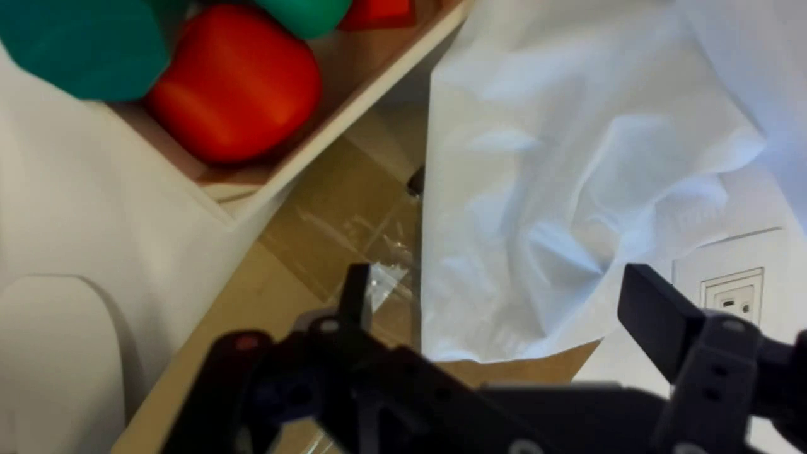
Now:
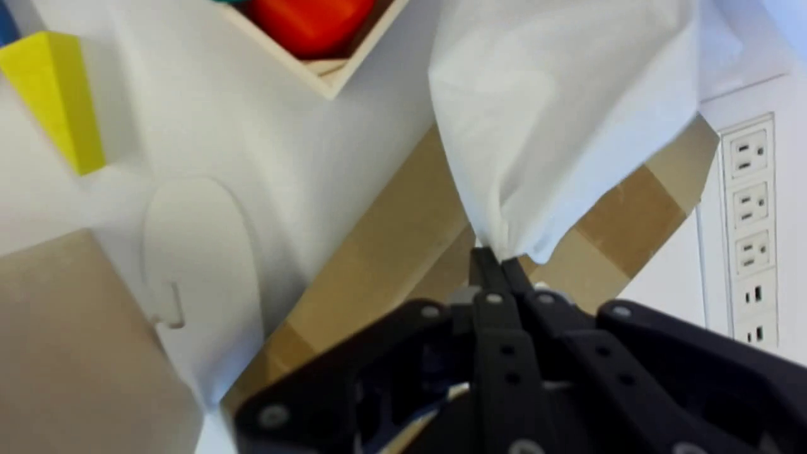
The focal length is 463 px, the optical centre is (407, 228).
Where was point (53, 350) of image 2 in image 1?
out of view
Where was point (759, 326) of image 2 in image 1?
out of view
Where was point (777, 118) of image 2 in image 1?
[767, 273]
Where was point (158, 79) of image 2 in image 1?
[35, 154]
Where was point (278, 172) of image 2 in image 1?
[180, 279]
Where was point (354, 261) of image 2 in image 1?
hidden
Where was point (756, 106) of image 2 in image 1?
[745, 260]
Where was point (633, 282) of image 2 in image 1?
hidden
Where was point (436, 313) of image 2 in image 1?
on the gripper
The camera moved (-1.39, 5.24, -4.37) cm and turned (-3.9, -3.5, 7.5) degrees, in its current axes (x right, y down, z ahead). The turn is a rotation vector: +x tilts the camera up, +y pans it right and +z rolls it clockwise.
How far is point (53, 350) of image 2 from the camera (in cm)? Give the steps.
Same point in image 1: out of view, so can't triangulate
Estimated depth ≈ 19.2 cm
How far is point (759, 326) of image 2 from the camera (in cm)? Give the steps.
Same point in image 1: out of view, so can't triangulate
Estimated depth ≈ 36.2 cm
